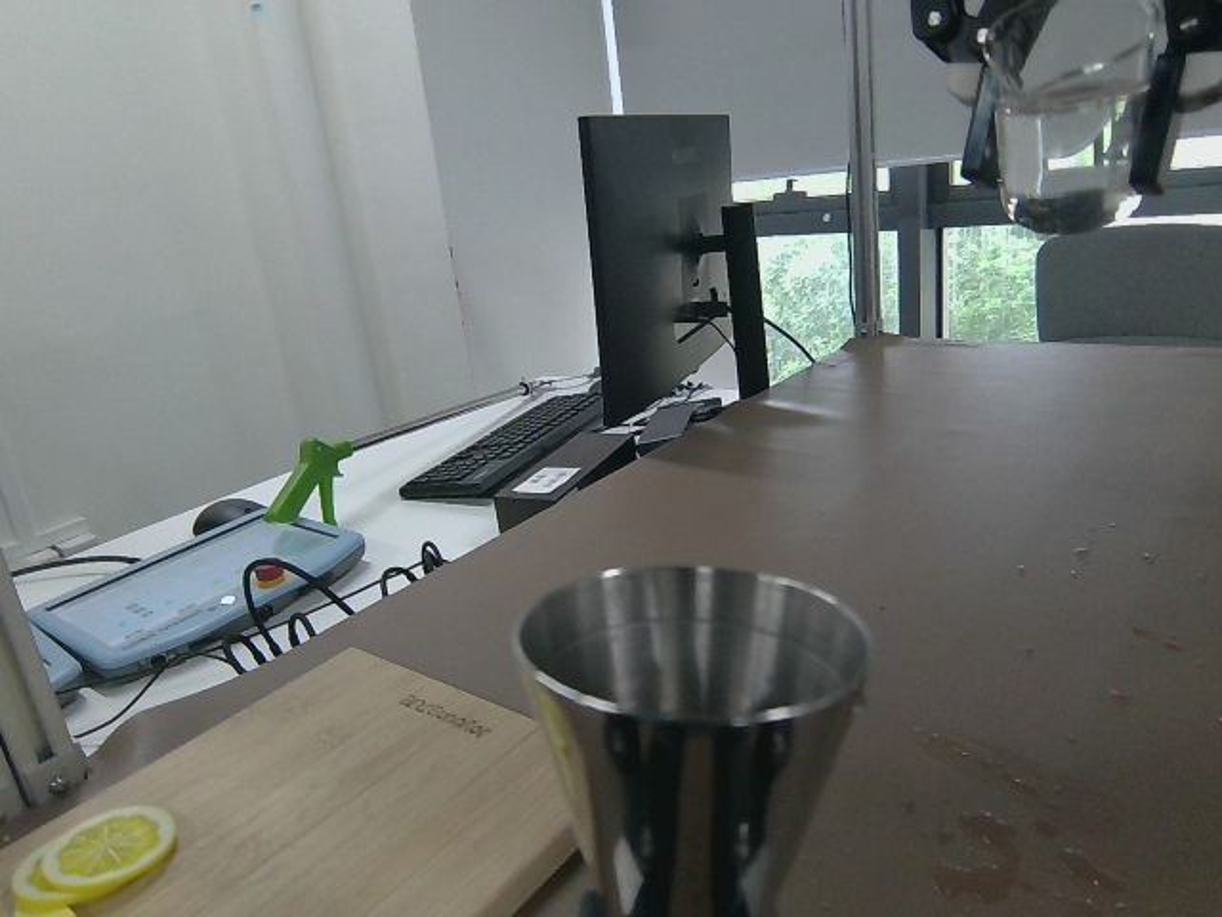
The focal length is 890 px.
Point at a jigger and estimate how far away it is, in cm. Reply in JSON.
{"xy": [694, 688], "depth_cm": 18.1}
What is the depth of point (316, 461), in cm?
109.1
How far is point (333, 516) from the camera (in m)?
1.124
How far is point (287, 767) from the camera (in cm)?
47.6
